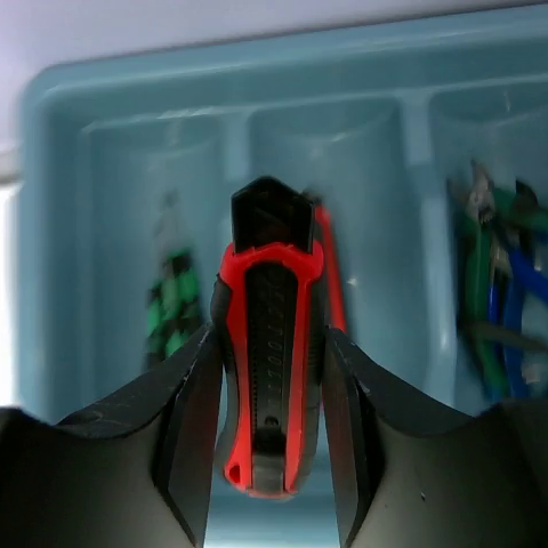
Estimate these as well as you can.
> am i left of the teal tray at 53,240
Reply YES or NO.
NO.
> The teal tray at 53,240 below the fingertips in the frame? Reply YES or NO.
NO.
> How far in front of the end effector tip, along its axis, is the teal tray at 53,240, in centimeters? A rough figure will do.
12
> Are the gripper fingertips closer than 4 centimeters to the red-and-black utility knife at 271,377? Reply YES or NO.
YES.
